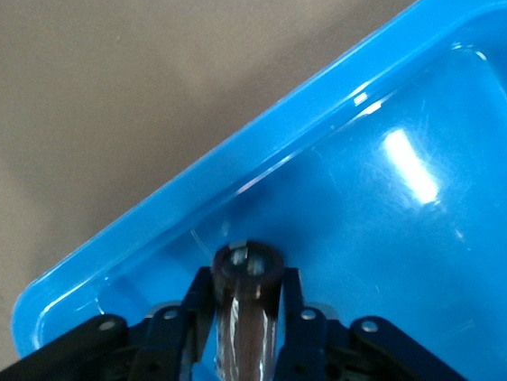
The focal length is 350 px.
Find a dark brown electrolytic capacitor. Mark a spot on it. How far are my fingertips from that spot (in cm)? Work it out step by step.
Where the fingertips would meet: at (248, 300), depth ≈ 16.4 cm
Dark brown electrolytic capacitor: at (247, 268), depth ≈ 13.9 cm
Forward = object depth − fingertip depth = 13.9 − 16.4 = -2.5 cm
Right of the fingertips ≈ 0.1 cm
Down from the fingertips ≈ -2.2 cm
Total distance = √(forward² + right² + down²) = √((-2.5)² + 0.1² + (-2.2)²) = 3.3 cm
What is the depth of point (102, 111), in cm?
15.6
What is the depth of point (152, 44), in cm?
14.7
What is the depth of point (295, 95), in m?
0.115
